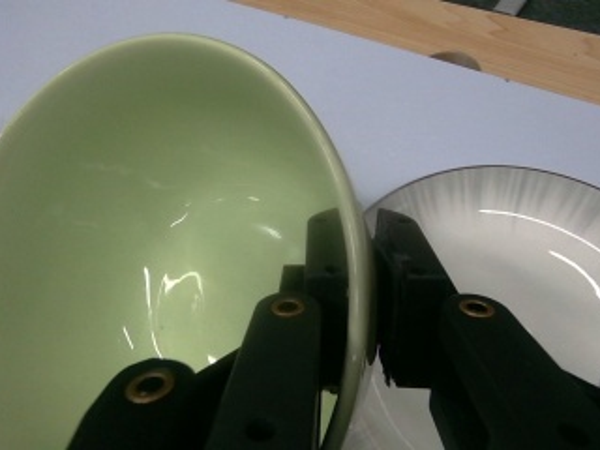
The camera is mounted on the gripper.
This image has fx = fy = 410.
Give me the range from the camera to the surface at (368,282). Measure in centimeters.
Close to 8.0 cm.
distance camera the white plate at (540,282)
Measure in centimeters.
It's roughly 20.7 cm from the lens.
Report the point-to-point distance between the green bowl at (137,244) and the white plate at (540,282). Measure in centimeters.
Around 20.0 cm.
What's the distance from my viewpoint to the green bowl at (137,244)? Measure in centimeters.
Looks like 18.3 cm.
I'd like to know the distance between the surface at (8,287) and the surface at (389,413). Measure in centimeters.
Just about 16.8 cm.
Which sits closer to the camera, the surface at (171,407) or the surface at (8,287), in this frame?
It's the surface at (171,407).
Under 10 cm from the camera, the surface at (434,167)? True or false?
false
